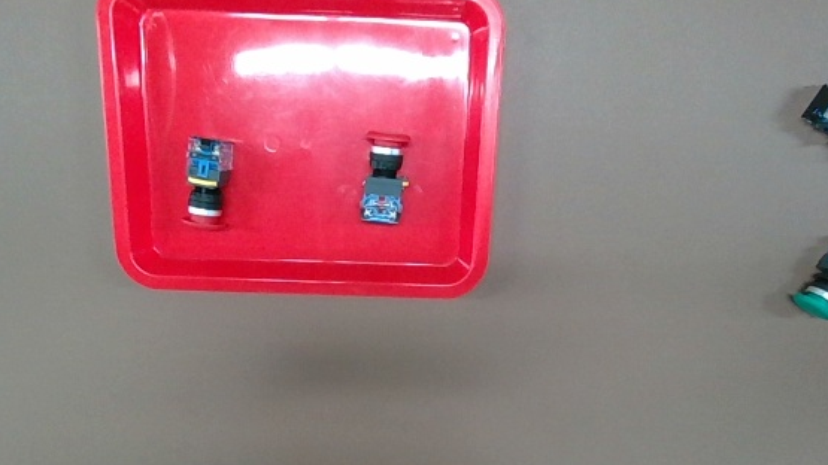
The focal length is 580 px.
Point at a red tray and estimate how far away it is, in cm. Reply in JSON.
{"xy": [279, 64], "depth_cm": 50.0}
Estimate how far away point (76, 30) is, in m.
0.49
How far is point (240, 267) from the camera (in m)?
0.54
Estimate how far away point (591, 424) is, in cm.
58.9
